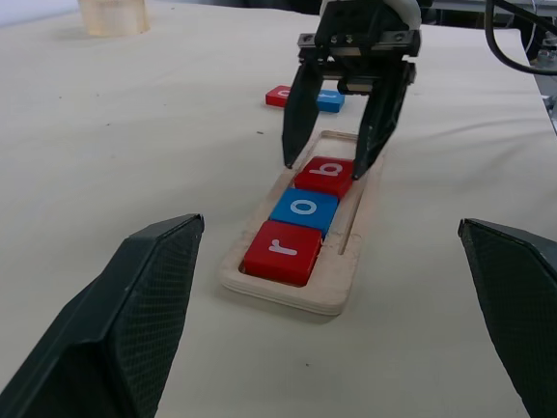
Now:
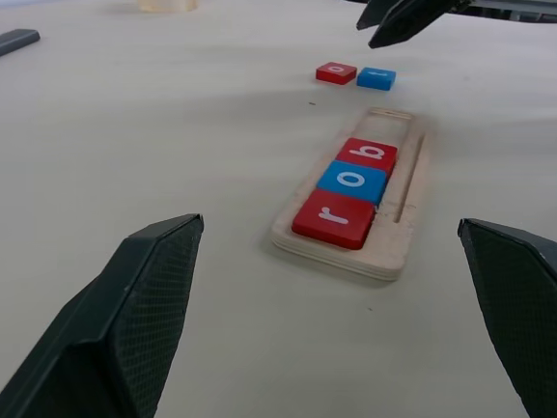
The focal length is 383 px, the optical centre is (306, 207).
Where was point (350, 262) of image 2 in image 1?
[294, 299]
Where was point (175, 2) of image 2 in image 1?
[125, 25]
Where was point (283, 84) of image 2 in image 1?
[234, 110]
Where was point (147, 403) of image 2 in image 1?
on the gripper
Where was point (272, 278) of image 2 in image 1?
[220, 321]
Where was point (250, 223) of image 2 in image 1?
[199, 263]
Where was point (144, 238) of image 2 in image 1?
on the gripper
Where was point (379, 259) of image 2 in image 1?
[323, 295]
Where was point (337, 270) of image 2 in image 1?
[284, 308]
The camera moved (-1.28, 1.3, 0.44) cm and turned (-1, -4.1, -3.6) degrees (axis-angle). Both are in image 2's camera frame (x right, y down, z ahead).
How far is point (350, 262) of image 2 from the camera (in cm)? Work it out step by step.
Match in image 1: (294, 299)
Lens distortion: small
Corrected for the turn = (294, 299) rotated by (1, 4.1, 3.6) degrees = (316, 292)
Parallax in x = 316 − 350 = -34 px
Pixels from centre = 316 − 306 = 10 px
Depth = (focal length × move right − pixels from centre × move ahead) / parallax = (383 × (-1.28) − 10 × 0.44) / (-34) = (-490.24 − 4.4) / (-34) = -494.64 / (-34) = 14.5 cm
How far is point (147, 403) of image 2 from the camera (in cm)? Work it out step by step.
Match in image 1: it moves with the camera, so can't triangulate
Estimated depth ≈ 6.7 cm
